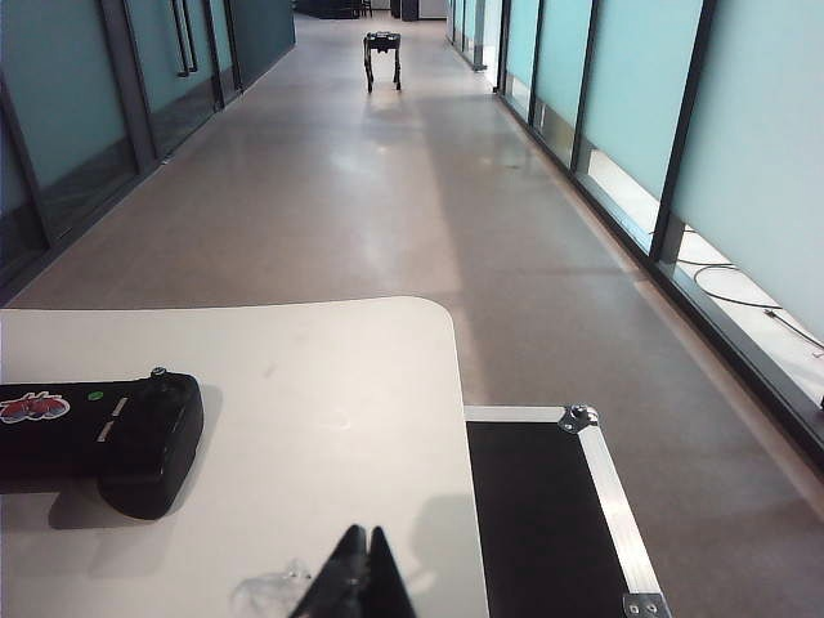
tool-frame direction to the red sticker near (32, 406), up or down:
down
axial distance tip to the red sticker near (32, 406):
24 cm
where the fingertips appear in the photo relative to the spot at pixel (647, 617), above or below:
above
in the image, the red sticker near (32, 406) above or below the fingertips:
above
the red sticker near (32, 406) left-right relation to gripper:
left
